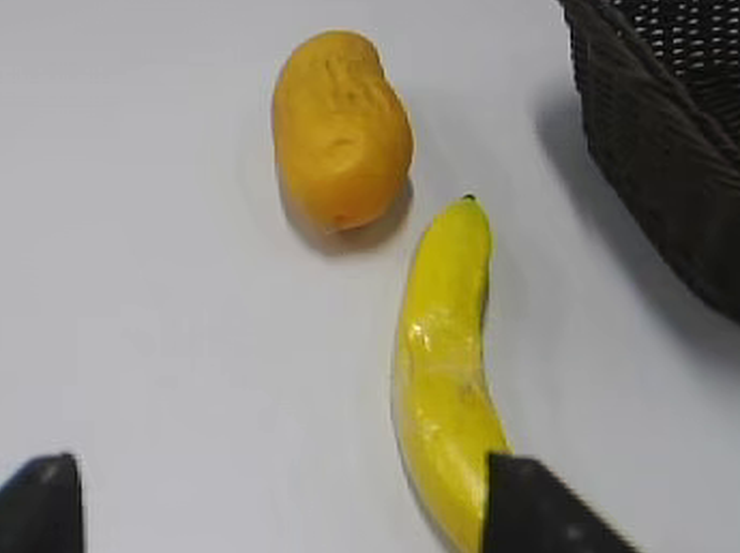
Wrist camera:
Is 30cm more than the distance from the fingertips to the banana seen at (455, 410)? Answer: yes
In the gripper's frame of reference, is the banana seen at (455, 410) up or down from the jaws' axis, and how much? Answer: down: 9.1cm
